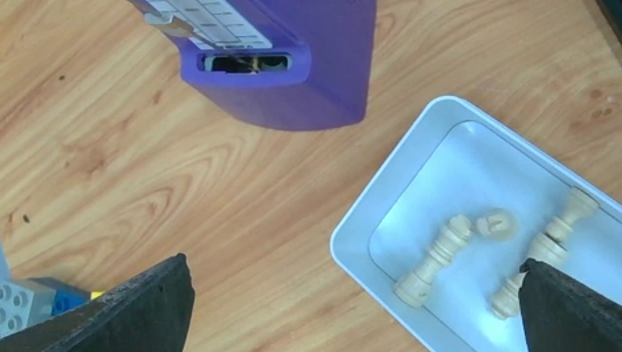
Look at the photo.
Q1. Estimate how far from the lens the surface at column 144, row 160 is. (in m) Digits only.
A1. 0.413

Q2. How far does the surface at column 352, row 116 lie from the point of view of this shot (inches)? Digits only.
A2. 13.2

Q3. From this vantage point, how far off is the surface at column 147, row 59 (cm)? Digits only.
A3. 42.3

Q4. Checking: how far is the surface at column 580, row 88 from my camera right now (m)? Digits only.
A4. 0.294

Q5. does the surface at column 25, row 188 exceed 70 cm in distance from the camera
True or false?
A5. False

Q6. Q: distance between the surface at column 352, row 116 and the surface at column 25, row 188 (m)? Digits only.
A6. 0.275

